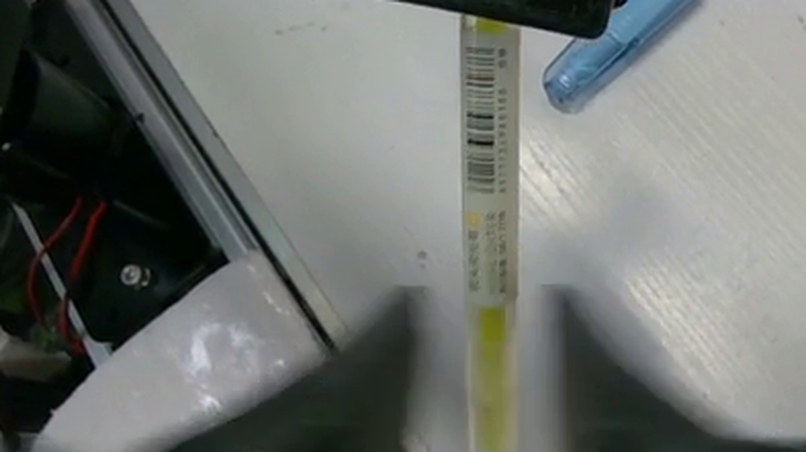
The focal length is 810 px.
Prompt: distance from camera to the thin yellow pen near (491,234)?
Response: 137 mm

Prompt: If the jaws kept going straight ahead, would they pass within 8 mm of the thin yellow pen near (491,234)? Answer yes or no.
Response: no

